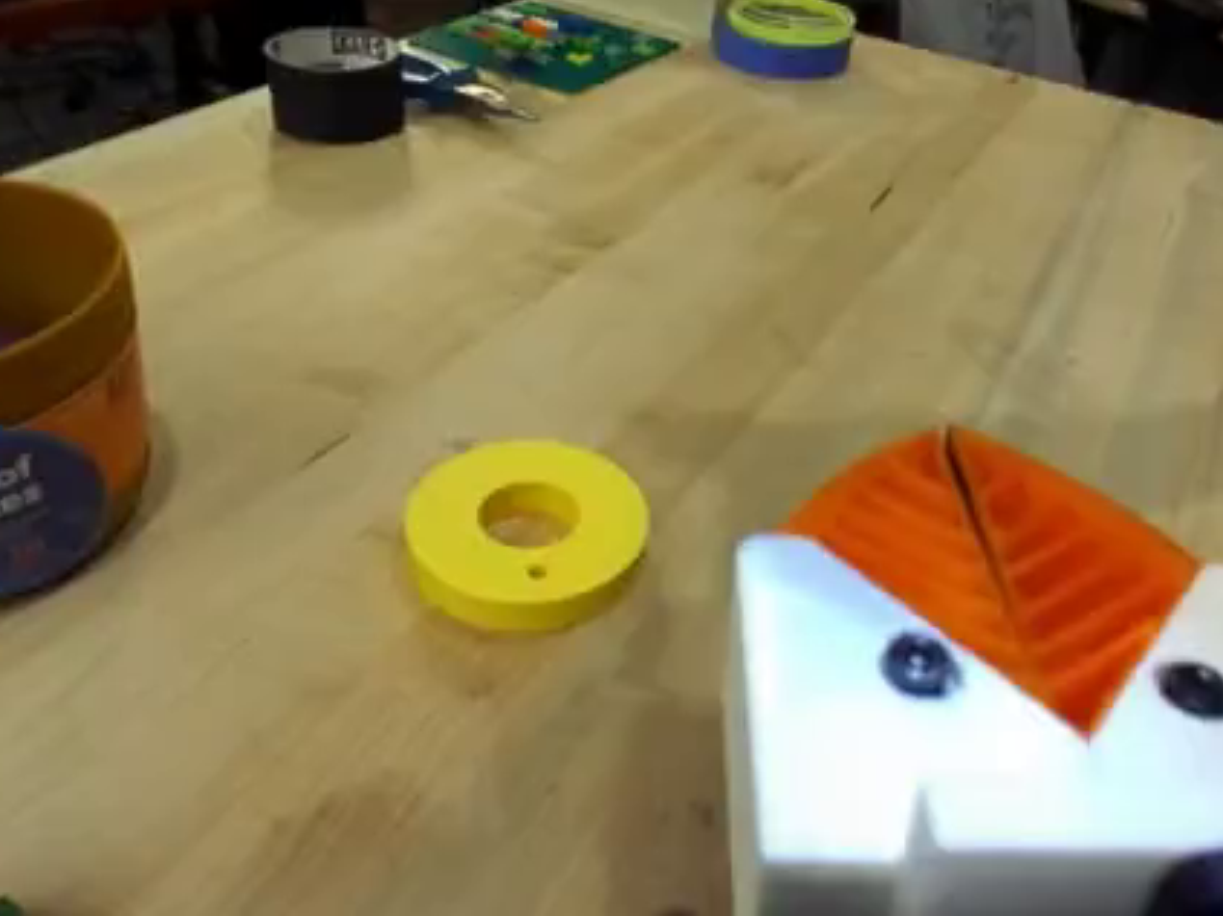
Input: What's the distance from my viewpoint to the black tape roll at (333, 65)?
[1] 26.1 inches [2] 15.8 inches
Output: 1
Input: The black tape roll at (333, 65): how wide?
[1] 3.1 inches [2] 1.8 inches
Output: 1
